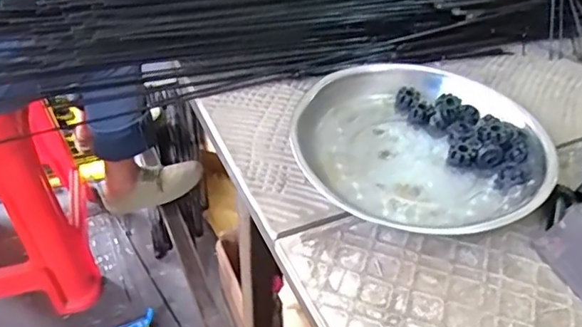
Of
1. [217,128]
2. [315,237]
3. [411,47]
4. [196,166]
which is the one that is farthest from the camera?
[196,166]

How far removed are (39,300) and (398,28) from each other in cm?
102.1

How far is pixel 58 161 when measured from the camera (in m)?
1.366

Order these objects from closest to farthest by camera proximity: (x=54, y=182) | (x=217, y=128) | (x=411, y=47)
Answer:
(x=217, y=128) < (x=411, y=47) < (x=54, y=182)

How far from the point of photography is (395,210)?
1.307ft

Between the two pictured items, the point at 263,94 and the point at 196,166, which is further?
the point at 196,166

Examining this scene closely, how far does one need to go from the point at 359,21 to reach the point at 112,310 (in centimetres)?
95.4

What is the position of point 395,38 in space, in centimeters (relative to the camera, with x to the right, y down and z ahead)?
(10.0, -12.0, 54.3)

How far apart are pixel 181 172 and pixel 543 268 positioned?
1032 millimetres

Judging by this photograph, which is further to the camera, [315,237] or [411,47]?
[411,47]

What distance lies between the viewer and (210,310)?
1074 millimetres

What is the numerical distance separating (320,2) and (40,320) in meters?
1.003

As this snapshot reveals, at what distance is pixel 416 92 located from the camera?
1.582 feet

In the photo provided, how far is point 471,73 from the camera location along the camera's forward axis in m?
0.537

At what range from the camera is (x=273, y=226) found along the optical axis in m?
0.380

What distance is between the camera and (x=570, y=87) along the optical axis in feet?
1.731

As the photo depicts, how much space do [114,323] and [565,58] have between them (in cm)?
102.1

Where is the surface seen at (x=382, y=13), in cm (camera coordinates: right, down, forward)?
(8.7, -14.3, 53.9)

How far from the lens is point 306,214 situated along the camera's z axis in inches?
15.29

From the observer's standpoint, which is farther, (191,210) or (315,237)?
(191,210)

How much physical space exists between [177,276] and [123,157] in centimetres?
30.4

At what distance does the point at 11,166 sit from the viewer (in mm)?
1421

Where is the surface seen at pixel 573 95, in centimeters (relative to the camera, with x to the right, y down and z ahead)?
(25.8, -6.2, 51.9)
